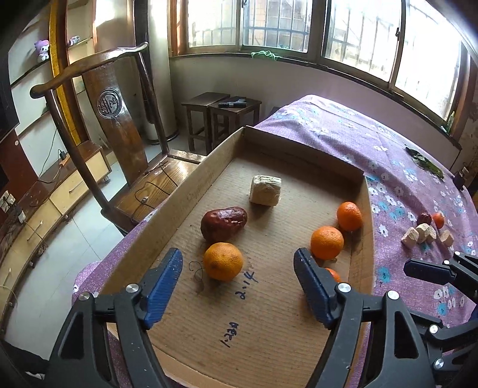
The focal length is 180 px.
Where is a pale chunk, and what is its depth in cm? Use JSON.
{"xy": [264, 186], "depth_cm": 18.9}
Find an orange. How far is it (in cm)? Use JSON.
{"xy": [223, 260], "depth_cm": 13.8}
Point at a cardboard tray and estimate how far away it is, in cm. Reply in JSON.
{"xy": [276, 348], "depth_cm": 11.6}
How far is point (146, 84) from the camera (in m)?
0.518
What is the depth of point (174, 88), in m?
1.566
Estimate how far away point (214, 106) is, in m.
1.202
